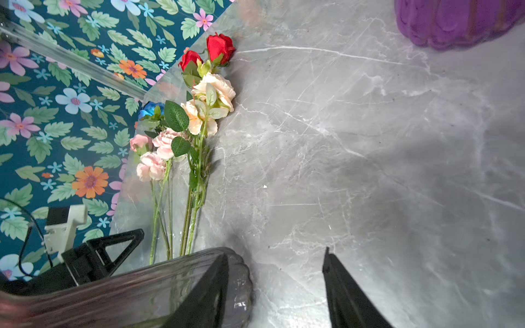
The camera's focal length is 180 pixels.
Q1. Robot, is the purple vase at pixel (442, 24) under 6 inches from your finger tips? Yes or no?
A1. No.

